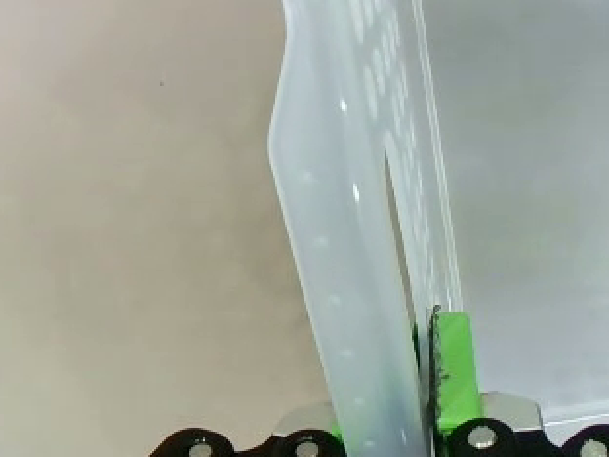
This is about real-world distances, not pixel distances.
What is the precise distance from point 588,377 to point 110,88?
164 millimetres

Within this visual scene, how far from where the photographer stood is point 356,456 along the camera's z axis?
0.335 ft

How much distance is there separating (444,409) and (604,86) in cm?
10.3

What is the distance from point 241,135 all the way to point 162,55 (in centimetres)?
2.8

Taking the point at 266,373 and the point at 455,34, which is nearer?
the point at 455,34

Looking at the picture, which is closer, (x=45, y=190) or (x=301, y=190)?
(x=301, y=190)

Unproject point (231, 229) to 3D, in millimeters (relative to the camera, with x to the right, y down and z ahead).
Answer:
(-20, 0, 191)

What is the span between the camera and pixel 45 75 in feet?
0.56

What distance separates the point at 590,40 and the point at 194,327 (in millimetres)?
135

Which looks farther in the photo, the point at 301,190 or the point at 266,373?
the point at 266,373

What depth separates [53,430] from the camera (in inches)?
8.94

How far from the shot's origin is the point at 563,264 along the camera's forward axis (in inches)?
7.52

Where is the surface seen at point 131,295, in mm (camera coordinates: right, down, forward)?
(-50, 20, 200)

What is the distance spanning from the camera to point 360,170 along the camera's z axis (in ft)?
0.30

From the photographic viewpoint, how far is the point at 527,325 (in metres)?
0.20

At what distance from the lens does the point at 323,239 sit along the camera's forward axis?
93mm

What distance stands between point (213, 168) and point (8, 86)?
5.8cm

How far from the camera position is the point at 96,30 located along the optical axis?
16.6 cm

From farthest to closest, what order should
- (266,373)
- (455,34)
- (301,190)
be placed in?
(266,373)
(455,34)
(301,190)

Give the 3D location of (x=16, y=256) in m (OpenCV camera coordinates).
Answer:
(-0.083, 0.010, 0.194)

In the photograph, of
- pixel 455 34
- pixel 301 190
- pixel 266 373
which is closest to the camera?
pixel 301 190

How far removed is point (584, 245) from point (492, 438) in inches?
4.16

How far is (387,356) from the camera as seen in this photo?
0.10 metres
